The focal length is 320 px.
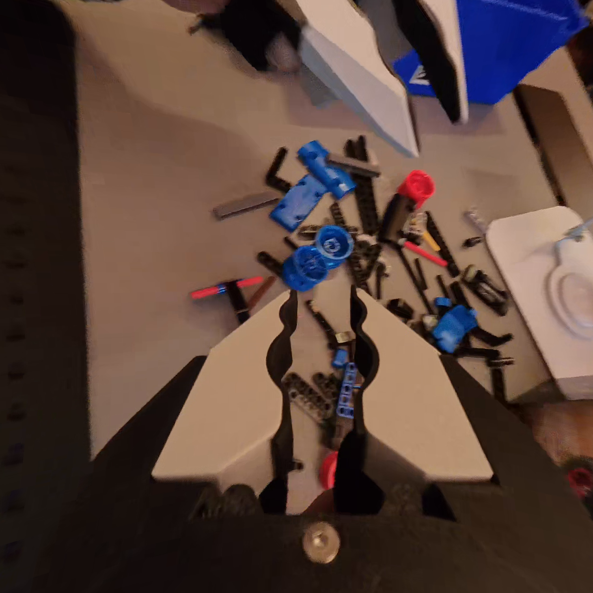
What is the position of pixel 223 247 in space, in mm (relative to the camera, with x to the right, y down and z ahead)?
(-54, -36, 255)

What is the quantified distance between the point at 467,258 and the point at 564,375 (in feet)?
0.491

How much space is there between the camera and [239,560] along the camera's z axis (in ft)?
0.148

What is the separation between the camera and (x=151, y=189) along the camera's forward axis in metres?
0.257

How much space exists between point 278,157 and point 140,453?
26.5cm

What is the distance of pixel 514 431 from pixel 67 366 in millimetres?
219

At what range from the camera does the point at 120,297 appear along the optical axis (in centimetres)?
22.4

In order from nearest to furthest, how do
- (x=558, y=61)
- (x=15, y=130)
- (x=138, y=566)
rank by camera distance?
(x=138, y=566) < (x=15, y=130) < (x=558, y=61)

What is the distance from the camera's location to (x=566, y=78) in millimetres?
487

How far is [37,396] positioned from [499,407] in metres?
0.216

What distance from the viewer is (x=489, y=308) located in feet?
0.974

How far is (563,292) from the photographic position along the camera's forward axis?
12.32 inches

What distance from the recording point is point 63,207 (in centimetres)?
22.4

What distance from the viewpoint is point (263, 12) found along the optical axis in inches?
5.35

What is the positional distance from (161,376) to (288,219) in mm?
152

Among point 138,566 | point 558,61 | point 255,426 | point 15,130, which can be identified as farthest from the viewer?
point 558,61

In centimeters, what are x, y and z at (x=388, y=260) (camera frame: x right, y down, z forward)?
(8.6, -3.2, 28.8)

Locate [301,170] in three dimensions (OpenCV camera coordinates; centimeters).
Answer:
(0.7, -11.3, 29.9)

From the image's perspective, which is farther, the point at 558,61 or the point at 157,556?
the point at 558,61

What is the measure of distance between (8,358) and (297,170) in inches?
9.55

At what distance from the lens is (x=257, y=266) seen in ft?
0.839

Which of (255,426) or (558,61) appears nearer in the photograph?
(255,426)
